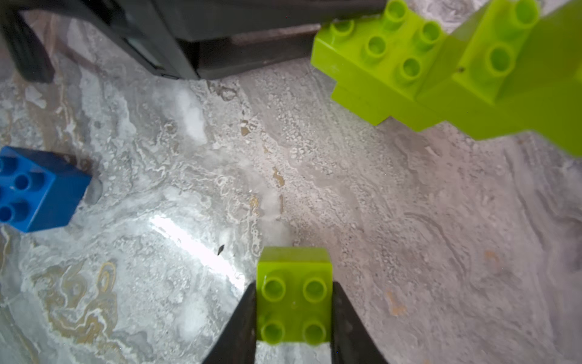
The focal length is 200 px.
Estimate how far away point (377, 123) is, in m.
0.12
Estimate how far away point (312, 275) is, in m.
0.09
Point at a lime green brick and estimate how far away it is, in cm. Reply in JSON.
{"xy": [376, 53], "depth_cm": 8.6}
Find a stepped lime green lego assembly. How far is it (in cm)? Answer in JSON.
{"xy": [494, 77], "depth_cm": 6.3}
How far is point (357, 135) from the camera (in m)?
0.12
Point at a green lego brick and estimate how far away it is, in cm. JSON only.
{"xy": [294, 271], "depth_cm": 8.9}
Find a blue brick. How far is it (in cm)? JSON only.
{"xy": [49, 185], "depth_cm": 10.3}
